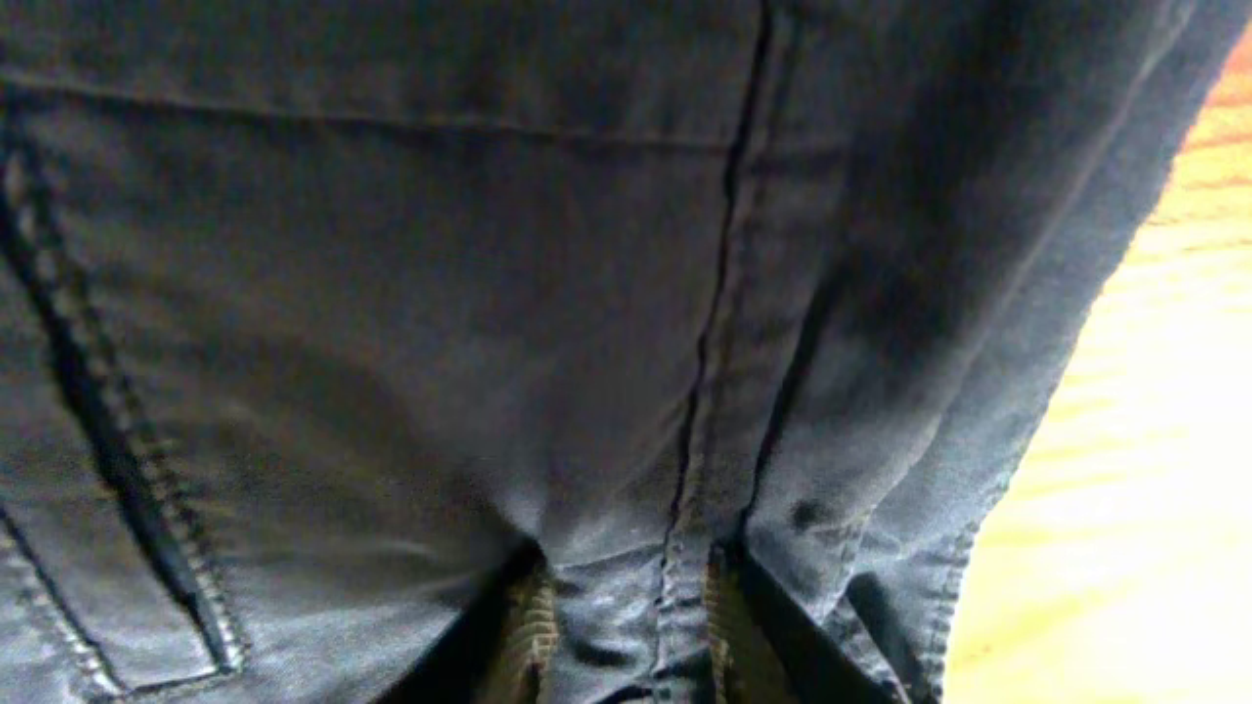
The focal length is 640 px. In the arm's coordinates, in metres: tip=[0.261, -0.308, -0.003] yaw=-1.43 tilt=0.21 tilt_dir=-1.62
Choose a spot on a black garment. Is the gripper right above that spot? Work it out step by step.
Black garment: at (593, 284)
Where the gripper would land: (622, 571)
Offset right in the picture ~ -0.003 m
Offset up in the picture ~ 0.047 m
Picture right, in the arm's axes = (cos(yaw), sin(yaw)) = (cos(-1.43), sin(-1.43)) = (0.140, -0.990)
Picture up, in the arm's axes = (-sin(yaw), cos(yaw)) = (0.990, 0.140)
Move = offset right * picture right + offset up * picture up = -0.003 * (0.140, -0.990) + 0.047 * (0.990, 0.140) = (0.046, 0.010) m
Goal = tip + move = (0.261, -0.308) + (0.046, 0.010) = (0.307, -0.298) m
Distance to move = sqrt(0.046**2 + 0.010**2) = 0.047 m
Lined up (within 0.02 m)? 0.047 >= 0.02, so no
